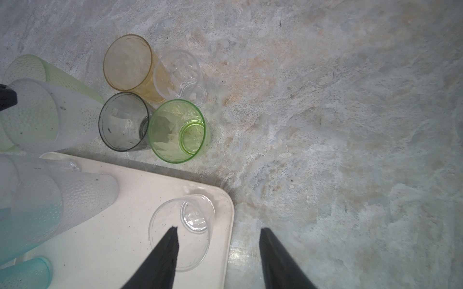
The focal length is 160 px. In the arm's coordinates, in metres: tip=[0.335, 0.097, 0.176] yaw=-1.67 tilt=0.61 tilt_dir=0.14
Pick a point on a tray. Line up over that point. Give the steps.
Tray: pixel (97, 254)
Going straight down, the gripper lands at: (235, 192)
Offset right in the image ≈ -0.242 m
Offset up in the image ≈ -0.103 m
Image right, in the arm's axes = (cos(yaw), sin(yaw)) = (cos(-1.67), sin(-1.67)) = (-0.099, -0.995)
Image up, in the arm's axes = (-sin(yaw), cos(yaw)) = (0.995, -0.099)
Move = offset right * image right + offset up * image up = -0.242 * (-0.099, -0.995) + (-0.103) * (0.995, -0.099) = (-0.079, 0.251) m
Goal = tip + move = (0.335, 0.097) + (-0.079, 0.251) = (0.256, 0.348) m
Distance to move = sqrt((-0.079)^2 + 0.251^2) = 0.263 m
Lined up before the move (within 0.02 m)? 0.263 >= 0.02, so no
